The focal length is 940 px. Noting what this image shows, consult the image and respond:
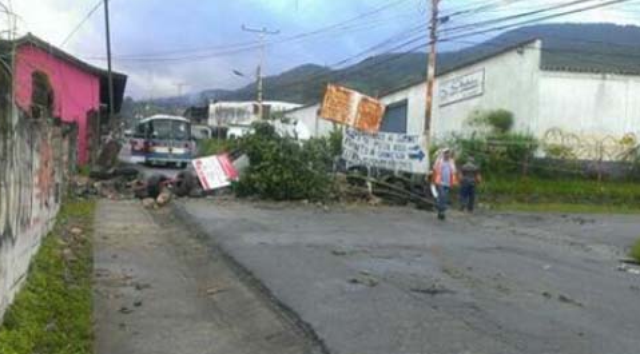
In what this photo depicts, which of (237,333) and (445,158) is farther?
(445,158)

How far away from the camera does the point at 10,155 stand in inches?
329

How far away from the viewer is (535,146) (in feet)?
111

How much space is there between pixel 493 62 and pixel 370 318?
1101 inches

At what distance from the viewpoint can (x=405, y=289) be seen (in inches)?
450

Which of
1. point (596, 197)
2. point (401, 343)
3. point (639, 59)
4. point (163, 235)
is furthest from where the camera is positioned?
point (639, 59)

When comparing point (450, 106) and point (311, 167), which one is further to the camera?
point (450, 106)

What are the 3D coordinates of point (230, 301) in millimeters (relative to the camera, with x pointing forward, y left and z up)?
(11250, 1069, -1484)

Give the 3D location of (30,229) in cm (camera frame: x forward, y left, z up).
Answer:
(1077, 330, -59)

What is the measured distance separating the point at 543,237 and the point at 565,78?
16592 mm

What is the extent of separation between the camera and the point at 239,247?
50.1ft

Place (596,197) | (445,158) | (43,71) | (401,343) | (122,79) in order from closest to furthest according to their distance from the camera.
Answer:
1. (401,343)
2. (43,71)
3. (445,158)
4. (596,197)
5. (122,79)

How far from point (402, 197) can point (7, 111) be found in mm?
21183

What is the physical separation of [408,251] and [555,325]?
6219 mm

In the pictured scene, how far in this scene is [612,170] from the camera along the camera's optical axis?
34531 mm

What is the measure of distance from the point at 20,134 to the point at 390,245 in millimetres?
8506

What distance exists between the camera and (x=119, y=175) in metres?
31.3

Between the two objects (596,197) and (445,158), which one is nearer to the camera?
(445,158)

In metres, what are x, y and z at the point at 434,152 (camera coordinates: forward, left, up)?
(31.91, -3.89, 0.81)

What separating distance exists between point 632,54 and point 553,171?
79.3ft

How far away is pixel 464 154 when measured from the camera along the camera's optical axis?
32.7 meters

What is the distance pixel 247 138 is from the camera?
2811cm

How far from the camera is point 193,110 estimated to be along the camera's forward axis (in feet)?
262
